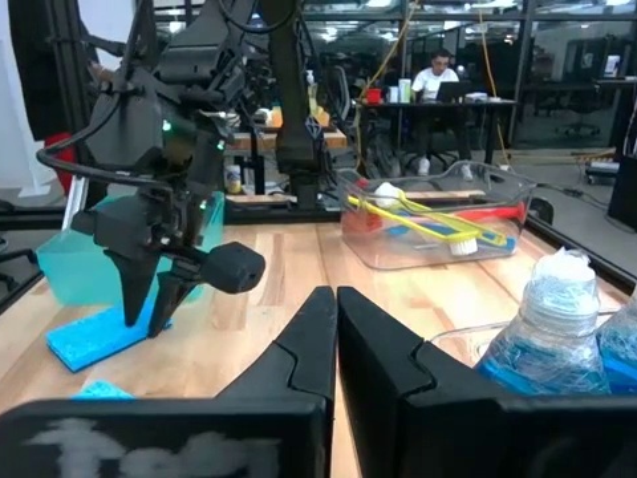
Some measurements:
Input: Which one's nearer, the spot at pixel (201, 86) or the spot at pixel (608, 146)?
(1) the spot at pixel (201, 86) (2) the spot at pixel (608, 146)
Output: 1
Input: depth of the spot at pixel (504, 230)
(1) 27.5 centimeters (2) 41.4 centimeters (3) 62.3 centimeters
Output: 3
Input: Is the spot at pixel (491, 29) or the spot at pixel (470, 325) the nearer one?
(1) the spot at pixel (470, 325) (2) the spot at pixel (491, 29)
Output: 1
Input: what depth is the spot at pixel (191, 134) at
(1) 17.7 centimeters (2) 35.7 centimeters
Output: 2
